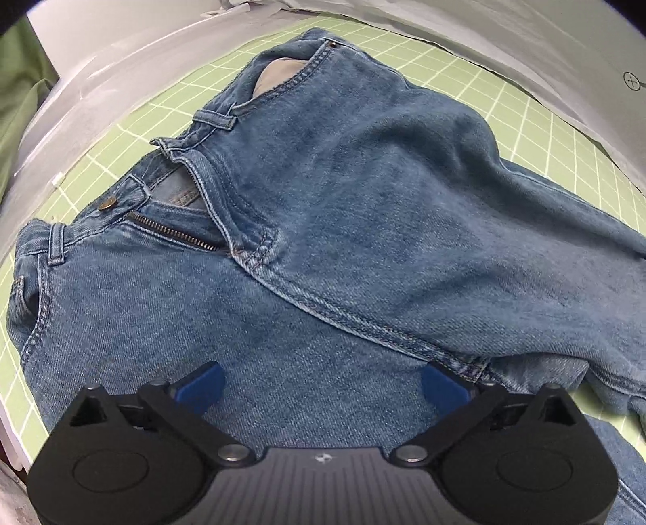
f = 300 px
the surface at x=408, y=247-the surface at x=421, y=89 closer to camera	The surface at x=408, y=247
range to the surface at x=189, y=155	17 cm
depth difference (the surface at x=539, y=328 farther than the surface at x=397, y=503)	7 cm
front-most of the surface at x=400, y=515, the surface at x=304, y=133	The surface at x=400, y=515
est. distance the surface at x=400, y=515 to the surface at x=408, y=247	13 cm
